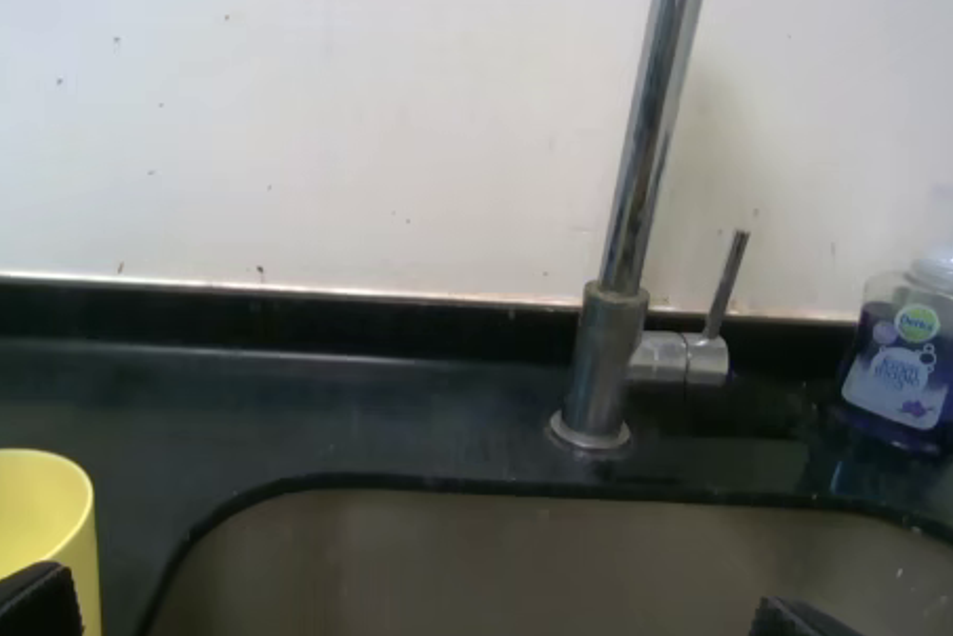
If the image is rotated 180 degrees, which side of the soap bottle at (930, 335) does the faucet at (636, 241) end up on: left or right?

Right

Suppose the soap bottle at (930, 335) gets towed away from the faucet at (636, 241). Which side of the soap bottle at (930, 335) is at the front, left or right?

Right

